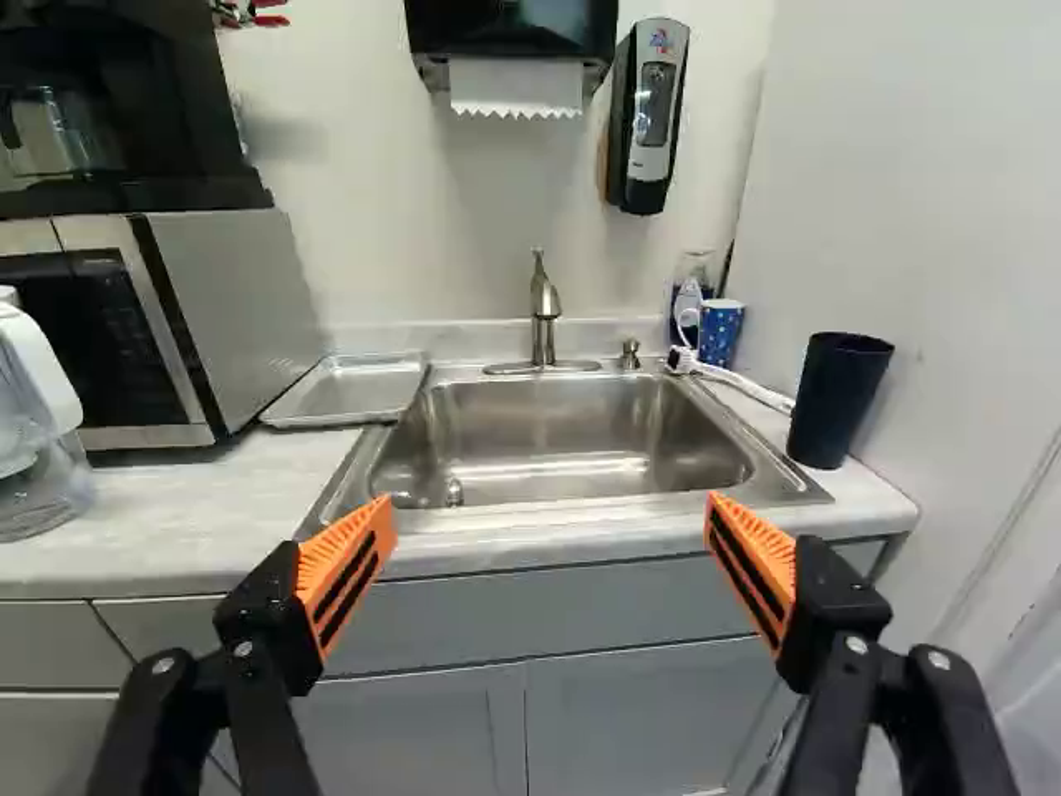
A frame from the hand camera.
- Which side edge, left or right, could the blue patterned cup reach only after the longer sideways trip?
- left
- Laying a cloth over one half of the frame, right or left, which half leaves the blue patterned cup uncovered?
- left
